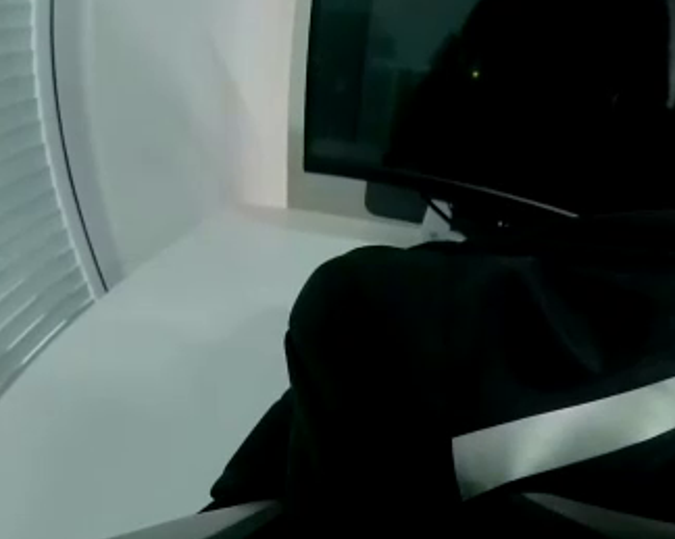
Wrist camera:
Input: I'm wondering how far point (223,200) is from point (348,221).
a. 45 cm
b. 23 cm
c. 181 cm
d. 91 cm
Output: b
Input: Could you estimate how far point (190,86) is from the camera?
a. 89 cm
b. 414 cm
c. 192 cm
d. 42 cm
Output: d
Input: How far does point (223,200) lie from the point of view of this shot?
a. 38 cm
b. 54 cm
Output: b
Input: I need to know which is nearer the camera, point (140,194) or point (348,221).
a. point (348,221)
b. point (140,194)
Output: b
